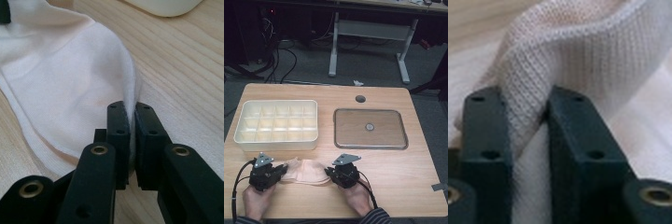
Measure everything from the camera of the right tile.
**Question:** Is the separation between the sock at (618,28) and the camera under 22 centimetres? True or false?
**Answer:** true

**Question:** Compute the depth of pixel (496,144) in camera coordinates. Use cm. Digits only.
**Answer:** 8.0

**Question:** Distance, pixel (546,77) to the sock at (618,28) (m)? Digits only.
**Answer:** 0.019

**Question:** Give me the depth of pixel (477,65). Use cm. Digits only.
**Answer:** 13.5

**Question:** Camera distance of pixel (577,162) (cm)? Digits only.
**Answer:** 7.6

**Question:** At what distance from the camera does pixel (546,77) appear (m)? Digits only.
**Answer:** 0.102

